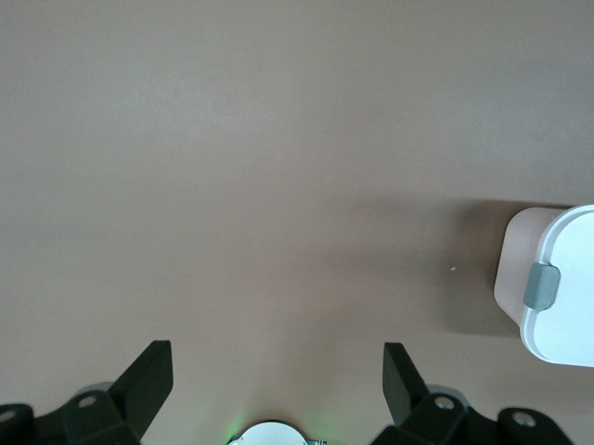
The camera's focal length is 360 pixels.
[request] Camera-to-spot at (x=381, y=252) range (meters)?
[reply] 0.646 m
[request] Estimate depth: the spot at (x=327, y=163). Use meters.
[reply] 0.614 m
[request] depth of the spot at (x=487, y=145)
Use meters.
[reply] 0.606 m
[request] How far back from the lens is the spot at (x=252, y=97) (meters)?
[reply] 0.591 m
